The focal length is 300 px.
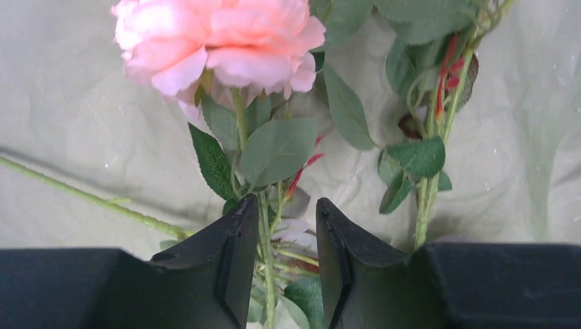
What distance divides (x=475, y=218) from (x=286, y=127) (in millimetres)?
163

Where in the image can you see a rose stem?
[264,229]

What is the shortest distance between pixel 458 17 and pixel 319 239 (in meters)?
0.11

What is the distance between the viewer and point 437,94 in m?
0.15

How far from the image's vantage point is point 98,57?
0.16m

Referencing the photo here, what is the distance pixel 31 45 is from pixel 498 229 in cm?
31.5

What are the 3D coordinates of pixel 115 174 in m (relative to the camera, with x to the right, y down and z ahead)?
(-0.112, 0.005, 0.189)

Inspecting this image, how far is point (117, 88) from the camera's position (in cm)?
16.7

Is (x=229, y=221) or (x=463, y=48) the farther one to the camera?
(x=463, y=48)

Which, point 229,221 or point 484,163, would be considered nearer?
point 229,221

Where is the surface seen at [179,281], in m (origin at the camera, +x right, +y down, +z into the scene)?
(-0.018, 0.018, 0.047)

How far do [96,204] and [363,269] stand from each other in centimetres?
20.5

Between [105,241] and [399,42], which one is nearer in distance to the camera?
[399,42]

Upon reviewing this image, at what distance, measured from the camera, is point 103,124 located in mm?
175

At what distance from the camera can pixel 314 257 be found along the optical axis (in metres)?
0.22

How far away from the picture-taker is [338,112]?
0.542 ft

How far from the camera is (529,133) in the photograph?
0.18m

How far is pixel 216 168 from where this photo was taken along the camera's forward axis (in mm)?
158
